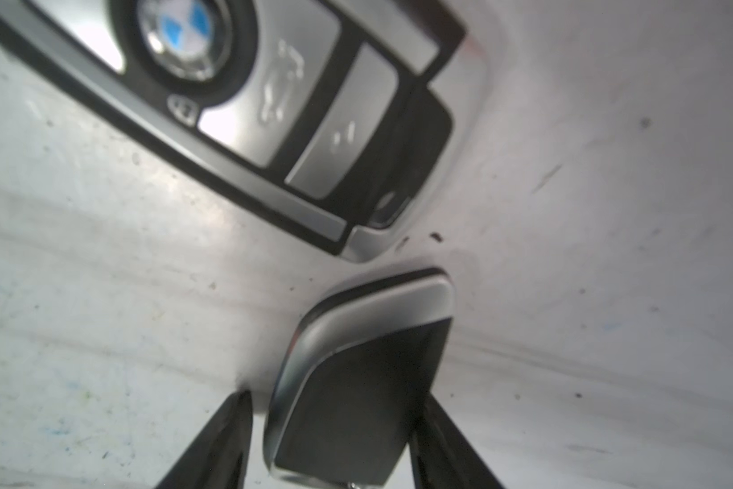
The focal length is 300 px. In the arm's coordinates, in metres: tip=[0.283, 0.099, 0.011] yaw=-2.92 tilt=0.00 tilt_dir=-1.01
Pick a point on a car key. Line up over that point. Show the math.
Car key: pixel (353, 389)
Going straight down, the gripper lands at: (328, 409)
Offset right in the image: about 0.007 m
Offset up in the image: about 0.022 m
Image right, in the arm's axes = (cos(yaw), sin(yaw)) = (cos(-2.92), sin(-2.92)) = (-0.976, -0.220)
Image up, in the arm's axes = (-sin(yaw), cos(yaw)) = (0.220, -0.976)
Move = offset right * image right + offset up * image up = 0.007 * (-0.976, -0.220) + 0.022 * (0.220, -0.976) = (-0.002, -0.023) m
New position = tip + move = (0.283, 0.099) + (-0.002, -0.023) = (0.281, 0.076) m
Length of the move = sqrt((-0.002)^2 + (-0.023)^2) = 0.023 m
Lined up already (within 0.02 m)? 0.023 >= 0.02, so no
